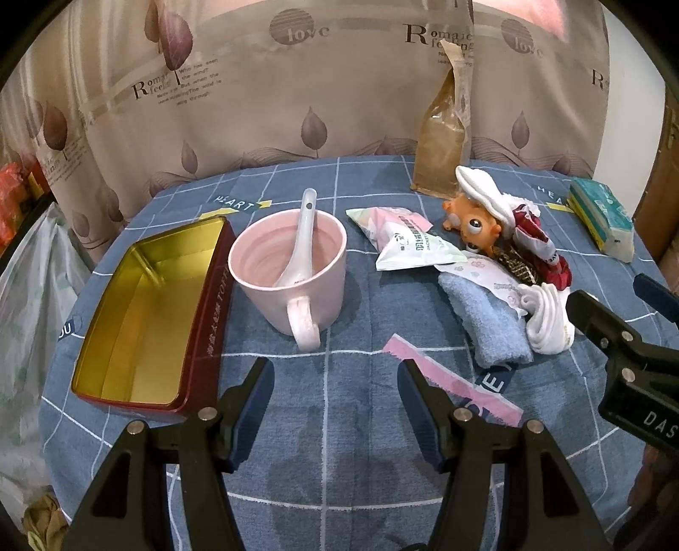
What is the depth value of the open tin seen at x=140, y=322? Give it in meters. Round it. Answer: approx. 0.26 m
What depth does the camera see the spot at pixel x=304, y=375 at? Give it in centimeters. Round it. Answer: approx. 20 cm
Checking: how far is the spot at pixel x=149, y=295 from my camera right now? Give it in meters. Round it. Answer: approx. 0.29 m
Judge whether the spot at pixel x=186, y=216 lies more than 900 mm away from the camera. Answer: no
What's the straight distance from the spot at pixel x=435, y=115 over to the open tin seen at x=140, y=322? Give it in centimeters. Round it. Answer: approx. 46 cm
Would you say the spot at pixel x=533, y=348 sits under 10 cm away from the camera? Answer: no
